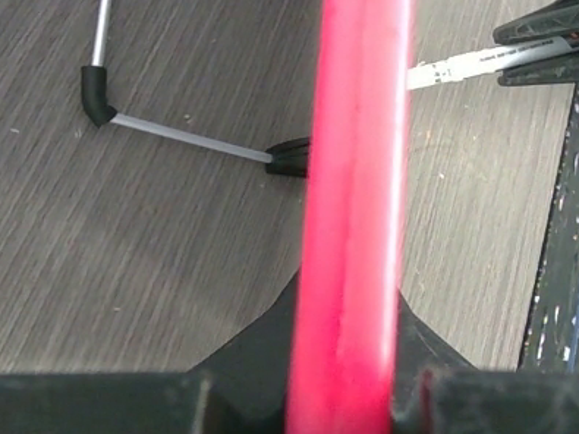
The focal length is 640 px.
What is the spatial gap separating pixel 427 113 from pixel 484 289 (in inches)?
5.19

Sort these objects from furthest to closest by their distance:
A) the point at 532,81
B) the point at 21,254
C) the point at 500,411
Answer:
the point at 21,254
the point at 532,81
the point at 500,411

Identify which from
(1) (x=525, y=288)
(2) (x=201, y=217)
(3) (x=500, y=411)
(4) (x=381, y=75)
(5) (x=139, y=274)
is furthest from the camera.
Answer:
(1) (x=525, y=288)

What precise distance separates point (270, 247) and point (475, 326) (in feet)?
0.588

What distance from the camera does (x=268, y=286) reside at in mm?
335

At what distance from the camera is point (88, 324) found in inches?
10.98

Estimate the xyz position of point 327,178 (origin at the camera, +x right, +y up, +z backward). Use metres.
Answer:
(0.004, 0.004, -0.068)

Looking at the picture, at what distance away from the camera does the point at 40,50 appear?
0.276 metres

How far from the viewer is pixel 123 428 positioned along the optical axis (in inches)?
1.32

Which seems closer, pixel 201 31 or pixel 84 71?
pixel 84 71

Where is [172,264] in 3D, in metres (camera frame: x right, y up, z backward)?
(-0.054, -0.022, -0.304)

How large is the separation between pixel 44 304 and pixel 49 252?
0.069ft

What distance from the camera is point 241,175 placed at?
331 millimetres

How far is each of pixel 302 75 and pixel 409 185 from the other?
104mm

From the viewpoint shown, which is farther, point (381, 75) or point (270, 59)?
point (270, 59)

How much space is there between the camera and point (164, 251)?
0.303 meters

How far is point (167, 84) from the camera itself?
0.310 metres

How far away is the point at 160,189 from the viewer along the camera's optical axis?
0.304m

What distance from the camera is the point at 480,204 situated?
44.9 cm

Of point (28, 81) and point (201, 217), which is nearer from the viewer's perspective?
point (28, 81)

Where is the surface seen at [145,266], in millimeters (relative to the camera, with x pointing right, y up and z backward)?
(-65, -22, -296)

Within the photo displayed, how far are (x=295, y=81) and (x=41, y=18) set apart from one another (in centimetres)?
13.5

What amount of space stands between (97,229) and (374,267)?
238 millimetres
